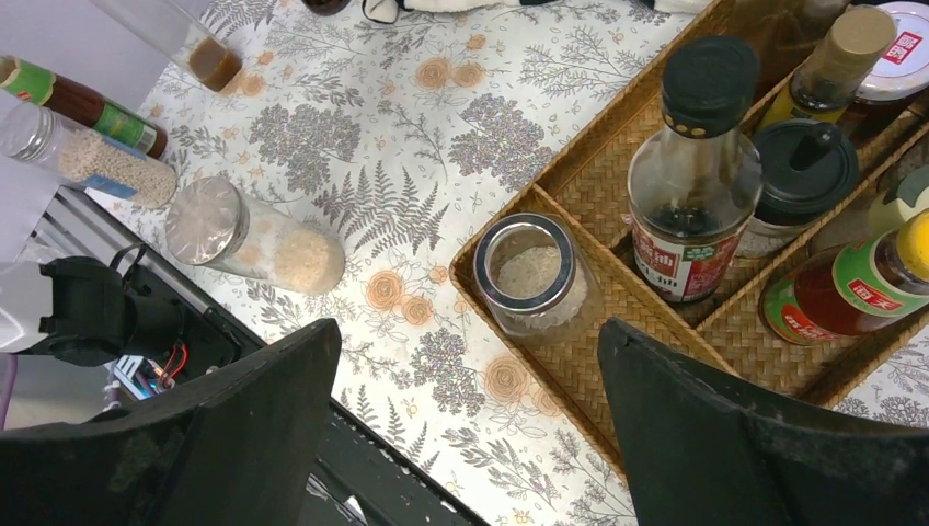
How far are the fingers' ends from the white-lidded jar seen at <230, 235>? Tell me briefly.
Answer: approx 25.9 cm
Where's the tray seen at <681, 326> relative to the claw, left or right? Tell me briefly.
Answer: Right, as far as I can tell.
What is the remaining forward travel for the fingers to reach the tray? Tell me briefly.
Answer: Roughly 9.7 cm ahead of the tips.
